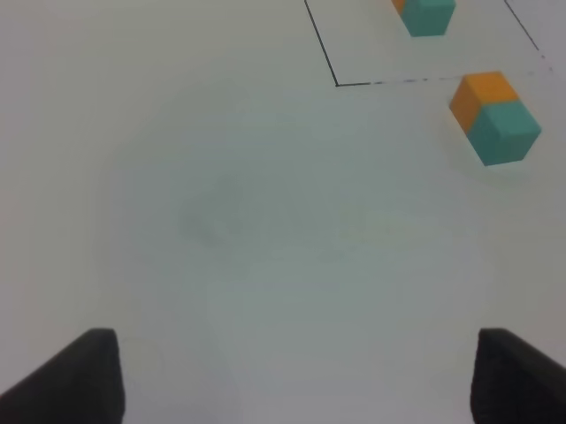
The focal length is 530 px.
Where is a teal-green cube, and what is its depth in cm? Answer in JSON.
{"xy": [504, 132], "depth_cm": 46.0}
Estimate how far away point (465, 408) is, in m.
0.106
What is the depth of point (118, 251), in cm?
39.6
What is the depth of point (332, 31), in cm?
58.6
